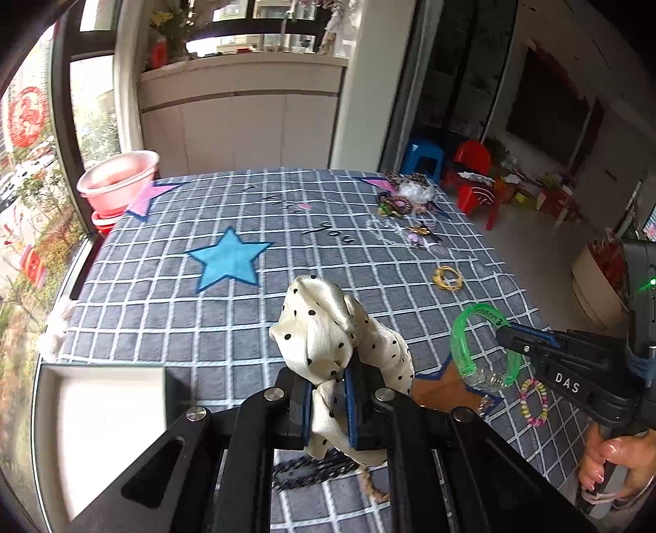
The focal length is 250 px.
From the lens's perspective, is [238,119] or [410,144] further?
[410,144]

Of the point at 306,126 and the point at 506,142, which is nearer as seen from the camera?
the point at 306,126

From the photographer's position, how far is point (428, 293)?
35.2cm

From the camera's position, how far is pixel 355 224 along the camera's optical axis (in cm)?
43.8

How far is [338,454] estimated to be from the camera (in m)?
0.193

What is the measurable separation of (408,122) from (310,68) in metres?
0.643

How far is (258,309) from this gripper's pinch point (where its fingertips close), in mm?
184

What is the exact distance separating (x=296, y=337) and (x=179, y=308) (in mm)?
257

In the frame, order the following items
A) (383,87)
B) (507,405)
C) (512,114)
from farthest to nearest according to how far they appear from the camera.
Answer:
(512,114) → (383,87) → (507,405)

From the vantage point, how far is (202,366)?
235mm

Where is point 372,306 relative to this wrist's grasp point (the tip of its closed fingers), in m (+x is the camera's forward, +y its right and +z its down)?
(0.192, 0.054, -0.002)

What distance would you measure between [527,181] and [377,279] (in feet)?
10.155

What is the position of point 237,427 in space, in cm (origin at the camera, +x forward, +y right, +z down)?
(5.9, -2.6, 4.1)

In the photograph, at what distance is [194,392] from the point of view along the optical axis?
21.4cm

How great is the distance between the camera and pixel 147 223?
1.221 feet

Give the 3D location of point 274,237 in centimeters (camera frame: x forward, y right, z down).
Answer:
(38.6, -8.8, -6.7)

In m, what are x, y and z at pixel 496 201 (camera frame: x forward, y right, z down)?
(1.509, 1.214, -0.580)

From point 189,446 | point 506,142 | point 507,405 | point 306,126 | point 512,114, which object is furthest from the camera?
point 506,142

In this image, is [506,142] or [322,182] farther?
[506,142]

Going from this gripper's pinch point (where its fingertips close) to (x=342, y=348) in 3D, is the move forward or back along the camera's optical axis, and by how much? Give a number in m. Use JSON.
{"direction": "back", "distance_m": 0.039}

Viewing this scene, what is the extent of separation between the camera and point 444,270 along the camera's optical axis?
0.390 meters

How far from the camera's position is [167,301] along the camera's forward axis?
0.277m

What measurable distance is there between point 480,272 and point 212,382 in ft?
1.473

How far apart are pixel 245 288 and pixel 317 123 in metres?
1.324

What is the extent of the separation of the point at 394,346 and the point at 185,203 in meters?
0.477

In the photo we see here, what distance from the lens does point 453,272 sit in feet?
1.281

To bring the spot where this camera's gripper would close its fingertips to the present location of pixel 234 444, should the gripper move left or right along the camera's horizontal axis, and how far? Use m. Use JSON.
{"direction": "left", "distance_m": 0.025}
